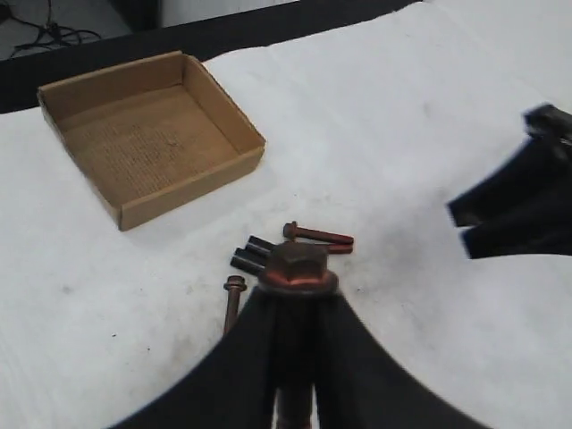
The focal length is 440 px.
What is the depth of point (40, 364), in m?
0.32
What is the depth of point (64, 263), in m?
0.36
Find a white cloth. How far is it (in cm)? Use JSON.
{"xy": [390, 112], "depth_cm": 59.9}
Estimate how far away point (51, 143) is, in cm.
42.3
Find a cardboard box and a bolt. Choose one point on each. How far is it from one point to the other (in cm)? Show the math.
Cardboard box: pixel (149, 127), depth ≈ 46.6 cm
Bolt: pixel (290, 231), depth ≈ 42.8 cm
Gap in the image plane ≈ 18.3 cm
Depth gap = 46.6 - 42.8 = 3.8 cm
Distance = √(gap in the image plane² + depth gap²) = √(18.3² + 3.8²) = 18.7 cm
